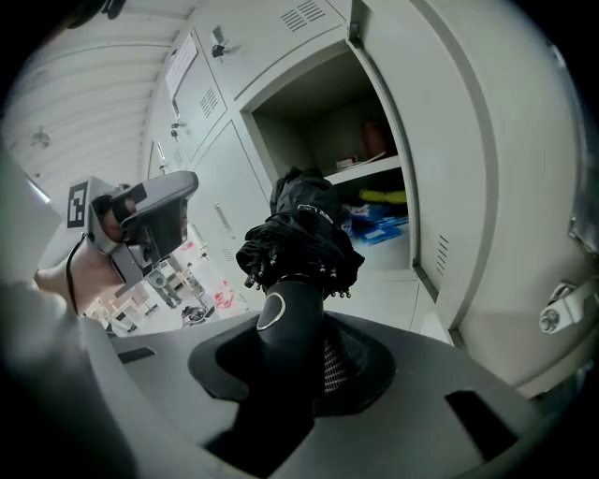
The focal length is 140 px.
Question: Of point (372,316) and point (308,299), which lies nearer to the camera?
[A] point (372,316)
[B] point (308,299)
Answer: [B] point (308,299)

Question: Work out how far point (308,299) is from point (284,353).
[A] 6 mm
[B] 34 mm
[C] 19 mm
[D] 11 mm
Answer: [B] 34 mm

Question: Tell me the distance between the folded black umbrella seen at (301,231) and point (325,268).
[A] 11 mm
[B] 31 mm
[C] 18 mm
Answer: [B] 31 mm

